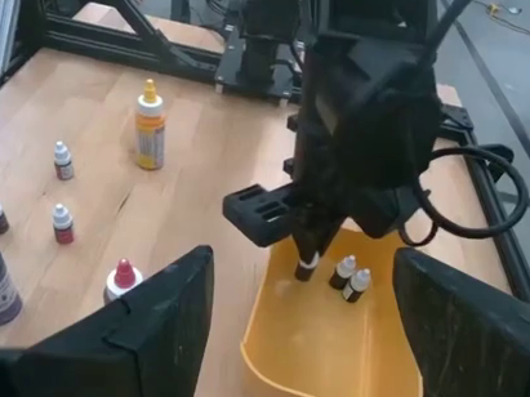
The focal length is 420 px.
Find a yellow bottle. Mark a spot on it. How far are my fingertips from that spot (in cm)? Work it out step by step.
Where the fingertips would meet: at (299, 274), depth ≈ 10.9 cm
Yellow bottle: at (150, 120), depth ≈ 48.0 cm
Ahead = object depth - fingertip depth = 48.0 - 10.9 = 37.1 cm
Right of the fingertips ≈ -13.6 cm
Down from the fingertips ≈ -11.4 cm
Straight-line distance = √(ahead² + right² + down²) = √(37.1² + (-13.6)² + (-11.4)²) = 41.1 cm
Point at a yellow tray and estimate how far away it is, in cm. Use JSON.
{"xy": [333, 374], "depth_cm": 39.3}
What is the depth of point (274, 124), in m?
0.653
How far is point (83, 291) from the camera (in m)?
0.405
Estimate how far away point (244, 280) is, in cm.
44.9
